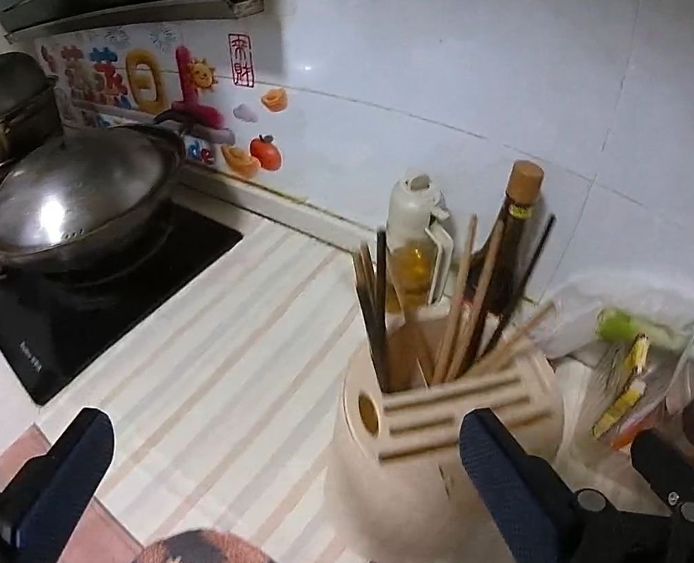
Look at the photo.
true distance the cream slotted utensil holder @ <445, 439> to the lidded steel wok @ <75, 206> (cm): 49
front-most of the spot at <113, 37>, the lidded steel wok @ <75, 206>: lidded steel wok @ <75, 206>
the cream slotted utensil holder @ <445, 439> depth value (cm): 22
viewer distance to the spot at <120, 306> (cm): 51
